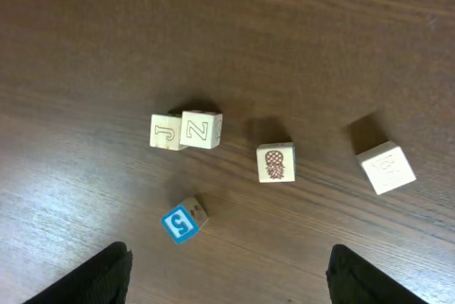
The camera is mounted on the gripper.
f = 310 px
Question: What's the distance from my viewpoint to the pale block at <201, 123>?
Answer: Somewhere near 10.6 in.

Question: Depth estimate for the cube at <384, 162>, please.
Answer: Close to 9.3 in.

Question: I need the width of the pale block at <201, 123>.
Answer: 1.4 in wide.

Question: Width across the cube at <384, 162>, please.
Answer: That'd be about 1.2 in.

